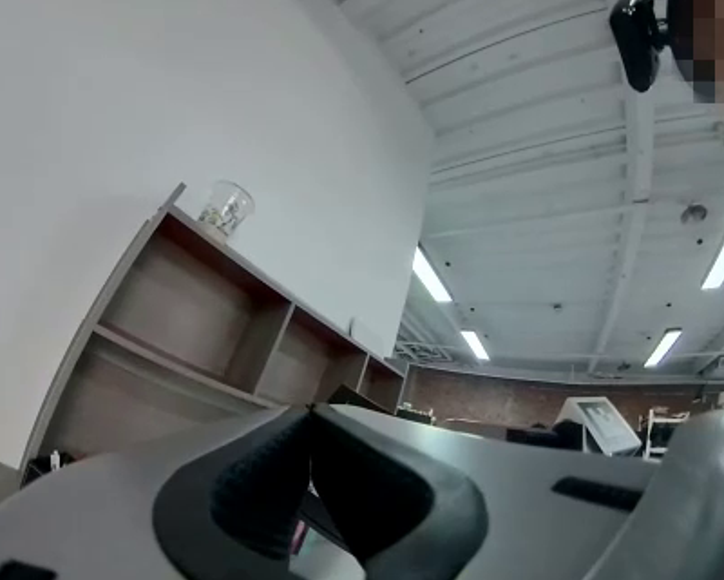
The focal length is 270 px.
Identify whichever of point (127, 69) and point (413, 252) lies farther from the camera. Reply in plain English.
Point (413, 252) is the farther one.
Measure the straight-line distance from point (388, 115) to point (127, 69). (in m) Reply in plain English.
The distance is about 1.16 meters.
What depth does the camera see point (495, 164) at (m)? Reply in plain English.
1.89 meters from the camera.
Estimate how far from the lens point (85, 69) is. (in m) Reply in plain English.
It's 0.27 meters away.
In the actual world, point (85, 69) is how far from point (413, 252) (m)? Reply in plain English.
1.34 meters or so.
How far from the camera would you say point (122, 176) is (m)? Reply in plain English.
Point (122, 176) sits about 0.37 meters away.
